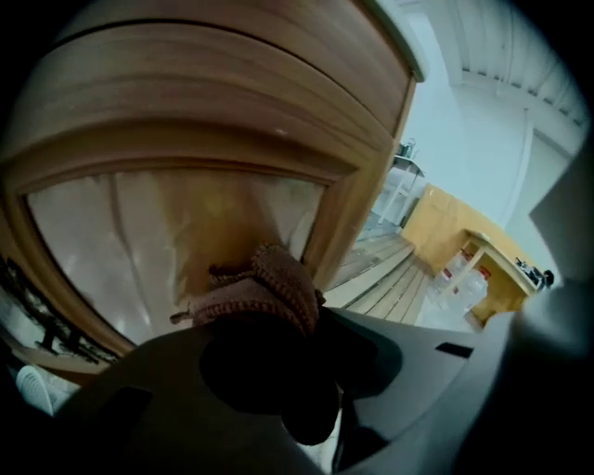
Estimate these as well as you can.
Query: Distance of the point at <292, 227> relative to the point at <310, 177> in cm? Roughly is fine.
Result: 4 centimeters
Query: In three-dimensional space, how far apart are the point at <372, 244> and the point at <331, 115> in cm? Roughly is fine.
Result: 123 centimeters
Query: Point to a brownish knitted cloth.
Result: <264, 288>
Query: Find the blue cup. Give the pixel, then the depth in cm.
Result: I don't see any blue cup in this image.
